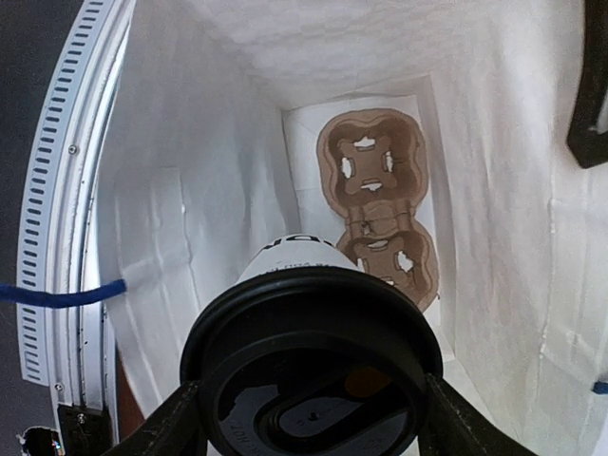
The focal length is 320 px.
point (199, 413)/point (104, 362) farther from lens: point (104, 362)
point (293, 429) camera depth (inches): 3.5
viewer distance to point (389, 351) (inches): 3.2
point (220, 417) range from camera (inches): 3.2
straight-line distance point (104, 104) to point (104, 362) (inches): 11.2
